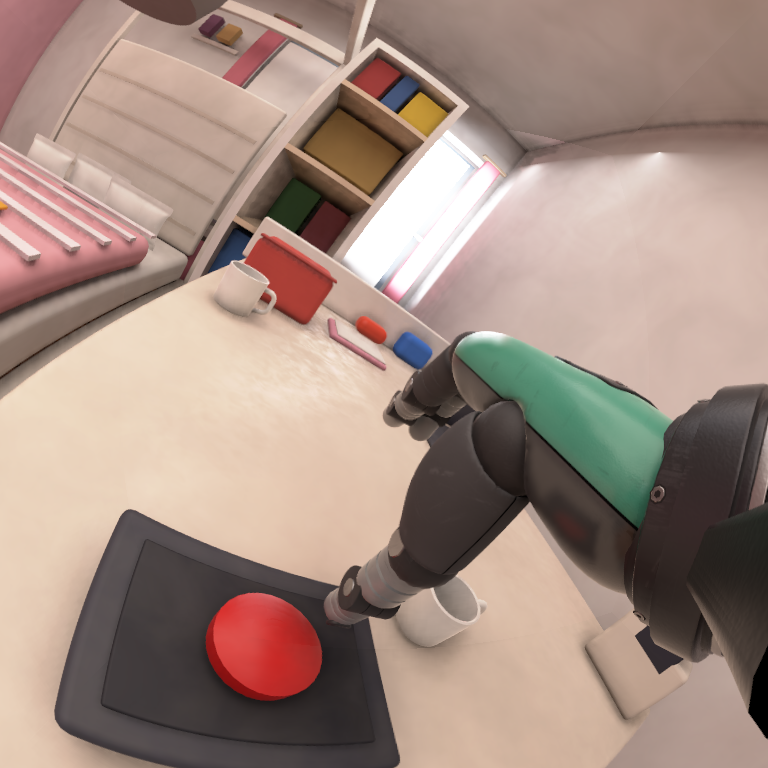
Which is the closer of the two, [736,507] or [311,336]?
[736,507]

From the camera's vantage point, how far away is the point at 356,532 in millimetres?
367

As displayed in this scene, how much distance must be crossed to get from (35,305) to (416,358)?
1440mm

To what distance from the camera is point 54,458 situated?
17.1 centimetres

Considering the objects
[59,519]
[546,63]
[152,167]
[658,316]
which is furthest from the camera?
[152,167]

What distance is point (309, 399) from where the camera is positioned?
0.58 m

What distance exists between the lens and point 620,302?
0.97 m

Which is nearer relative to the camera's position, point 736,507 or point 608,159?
point 736,507

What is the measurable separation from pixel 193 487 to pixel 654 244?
4.865 feet

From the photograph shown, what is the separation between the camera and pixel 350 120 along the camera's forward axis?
1.28m

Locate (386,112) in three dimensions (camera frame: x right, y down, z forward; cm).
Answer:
(1.0, -113.5, 109.4)

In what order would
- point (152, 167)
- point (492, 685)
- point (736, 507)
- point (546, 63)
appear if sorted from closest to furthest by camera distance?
1. point (736, 507)
2. point (492, 685)
3. point (546, 63)
4. point (152, 167)

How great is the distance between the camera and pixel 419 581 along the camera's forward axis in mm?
110

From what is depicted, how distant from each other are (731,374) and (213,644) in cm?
107.2

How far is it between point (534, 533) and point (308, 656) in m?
0.77

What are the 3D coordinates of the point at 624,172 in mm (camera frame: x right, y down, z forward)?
(1215, -1068, 1161)

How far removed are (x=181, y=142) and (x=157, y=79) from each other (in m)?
0.57

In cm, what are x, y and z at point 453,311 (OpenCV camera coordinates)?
(41.6, -43.4, 196.3)

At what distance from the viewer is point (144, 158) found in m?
1.38

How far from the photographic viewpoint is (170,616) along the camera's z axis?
11.5cm

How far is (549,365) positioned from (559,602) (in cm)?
64.7

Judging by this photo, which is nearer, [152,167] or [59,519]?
[59,519]

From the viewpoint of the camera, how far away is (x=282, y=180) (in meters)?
1.53
